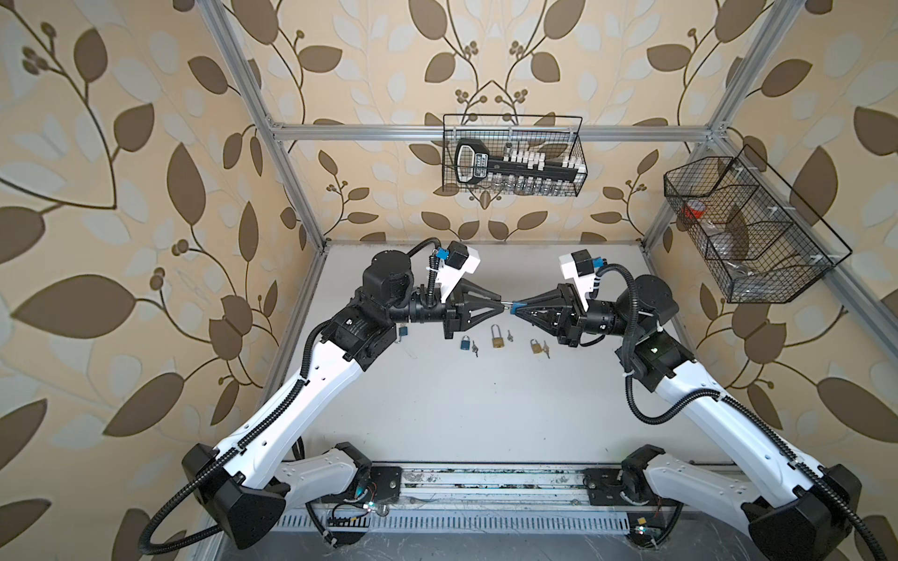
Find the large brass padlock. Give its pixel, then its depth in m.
(498, 341), 0.972 m
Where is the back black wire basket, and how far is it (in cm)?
(504, 155), 83.2 cm
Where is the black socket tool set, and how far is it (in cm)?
(517, 170), 84.7 cm
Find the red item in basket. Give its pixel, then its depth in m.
(695, 208), 0.893 m
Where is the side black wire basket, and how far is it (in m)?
(739, 217), 0.818 m
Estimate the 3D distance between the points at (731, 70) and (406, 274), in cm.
94.6
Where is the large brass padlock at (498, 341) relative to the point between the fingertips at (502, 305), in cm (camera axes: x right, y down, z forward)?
3.3, 13.5, 39.0
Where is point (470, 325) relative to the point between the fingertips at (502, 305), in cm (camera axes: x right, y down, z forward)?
-5.5, 3.1, -1.9
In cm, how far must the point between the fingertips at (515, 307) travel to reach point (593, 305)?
12.7
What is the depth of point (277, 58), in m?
0.820
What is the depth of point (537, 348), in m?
0.962
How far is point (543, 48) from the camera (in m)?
0.796
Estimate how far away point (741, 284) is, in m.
0.652
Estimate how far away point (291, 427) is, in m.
0.416
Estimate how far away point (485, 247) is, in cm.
125.1
